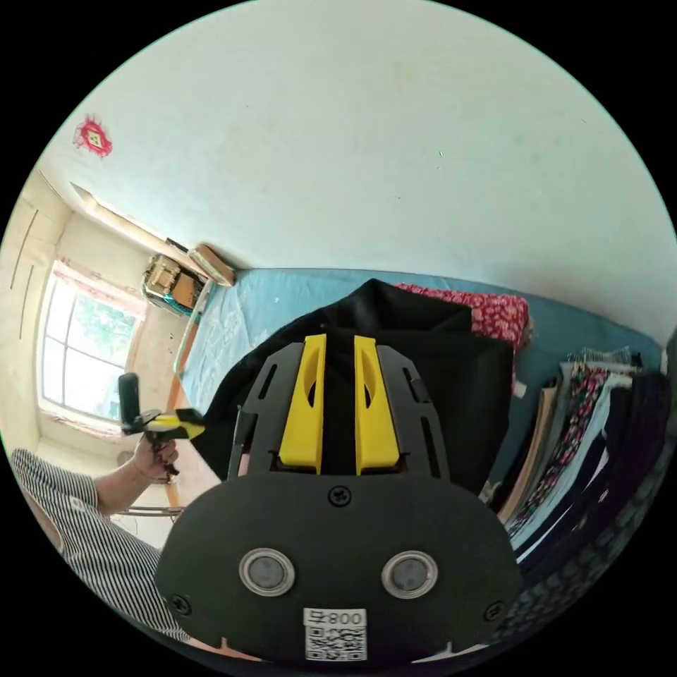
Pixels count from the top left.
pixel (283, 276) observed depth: 87 centimeters
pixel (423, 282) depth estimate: 53 centimeters
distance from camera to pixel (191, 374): 114 centimeters
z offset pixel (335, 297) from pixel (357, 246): 14 centimeters
